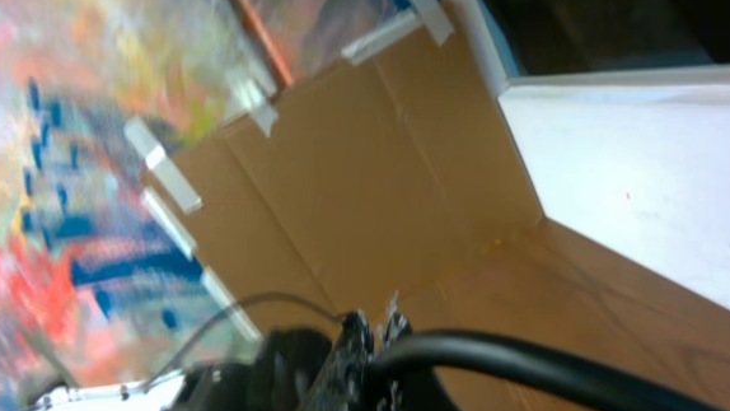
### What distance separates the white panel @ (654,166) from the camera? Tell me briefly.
61.9 cm, roughly.

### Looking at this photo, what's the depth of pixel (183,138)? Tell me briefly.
Its depth is about 93.3 cm.

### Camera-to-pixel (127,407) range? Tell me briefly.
Roughly 41.1 cm.

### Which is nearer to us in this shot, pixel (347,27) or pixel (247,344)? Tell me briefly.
Going with pixel (347,27).

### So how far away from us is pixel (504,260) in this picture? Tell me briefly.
Depth: 103.0 cm.

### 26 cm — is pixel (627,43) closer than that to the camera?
No.

